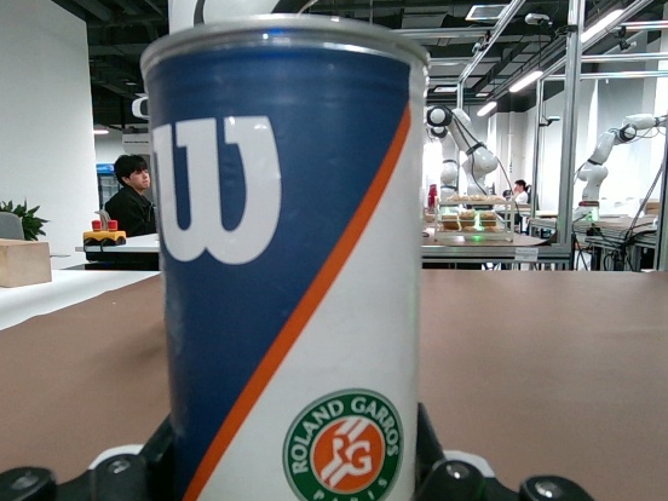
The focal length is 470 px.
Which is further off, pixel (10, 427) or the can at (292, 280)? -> Pixel (10, 427)
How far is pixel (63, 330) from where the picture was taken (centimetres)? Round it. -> 64 centimetres
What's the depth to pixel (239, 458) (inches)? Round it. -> 4 inches
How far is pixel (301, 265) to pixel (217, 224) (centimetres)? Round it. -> 2 centimetres
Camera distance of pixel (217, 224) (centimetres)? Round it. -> 10 centimetres
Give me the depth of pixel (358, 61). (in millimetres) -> 93 millimetres
